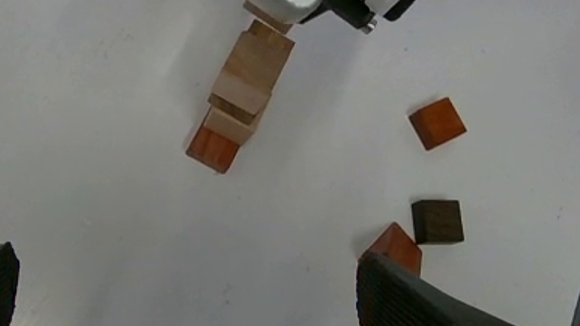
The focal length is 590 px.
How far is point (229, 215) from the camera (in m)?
0.391
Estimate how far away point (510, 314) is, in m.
0.416
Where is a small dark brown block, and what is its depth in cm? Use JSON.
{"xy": [438, 220], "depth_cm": 40.6}
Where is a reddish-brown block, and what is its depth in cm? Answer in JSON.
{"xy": [211, 147], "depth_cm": 38.6}
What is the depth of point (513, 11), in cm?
48.3
